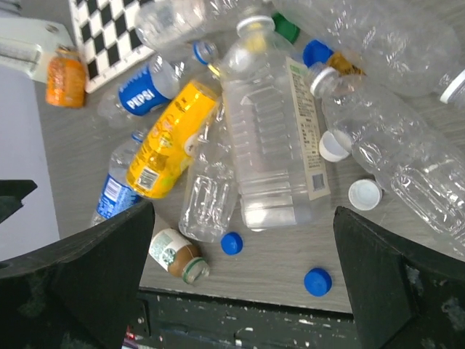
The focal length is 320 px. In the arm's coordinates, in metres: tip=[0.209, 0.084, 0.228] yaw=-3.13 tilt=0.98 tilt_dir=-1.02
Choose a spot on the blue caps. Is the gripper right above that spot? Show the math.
Blue caps: pixel (232, 243)
Spot straight below the gripper: (368, 179)
Offset right in the image ≈ -0.176 m
Offset up in the image ≈ -0.100 m
Image right, in the arm's axes = (cos(yaw), sin(yaw)) = (cos(-3.13), sin(-3.13)) = (-1.000, -0.012)
Image up, in the arm's axes = (-sin(yaw), cos(yaw)) = (0.012, -1.000)
Move = offset right × image right + offset up × image up = -0.176 × (-1.000, -0.012) + (-0.100) × (0.012, -1.000) = (0.175, 0.102) m
Target = tip + move = (0.209, 0.084) + (0.175, 0.102) = (0.384, 0.186) m
Distance to move = √(0.175² + 0.102²) = 0.203 m
Lined up (within 0.02 m)? 0.203 ≥ 0.02, so no
